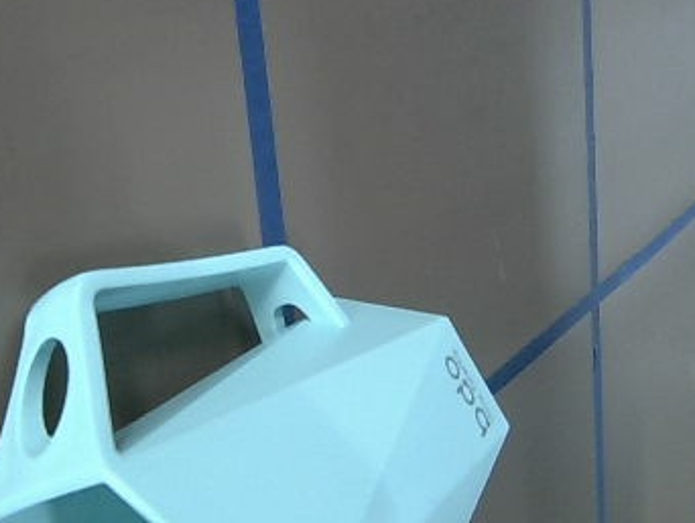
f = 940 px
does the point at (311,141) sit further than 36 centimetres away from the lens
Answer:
Nope.
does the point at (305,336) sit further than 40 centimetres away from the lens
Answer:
Nope.
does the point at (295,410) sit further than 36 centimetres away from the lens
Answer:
Nope.
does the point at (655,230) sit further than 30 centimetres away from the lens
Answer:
Yep.
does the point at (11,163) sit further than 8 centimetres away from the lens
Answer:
Yep.
